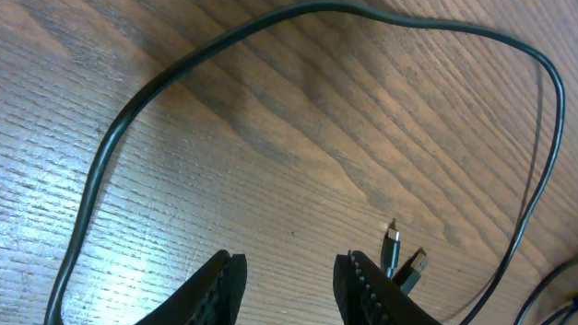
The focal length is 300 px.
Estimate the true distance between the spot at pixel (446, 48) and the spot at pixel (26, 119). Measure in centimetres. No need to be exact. around 21 centimetres
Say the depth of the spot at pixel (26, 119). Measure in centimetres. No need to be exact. around 11 centimetres
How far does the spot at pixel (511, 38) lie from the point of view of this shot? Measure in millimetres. around 192 millimetres
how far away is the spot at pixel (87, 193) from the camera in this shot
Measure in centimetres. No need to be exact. around 12 centimetres
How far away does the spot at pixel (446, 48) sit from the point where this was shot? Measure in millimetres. around 175 millimetres
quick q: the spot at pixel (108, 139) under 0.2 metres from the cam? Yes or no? yes
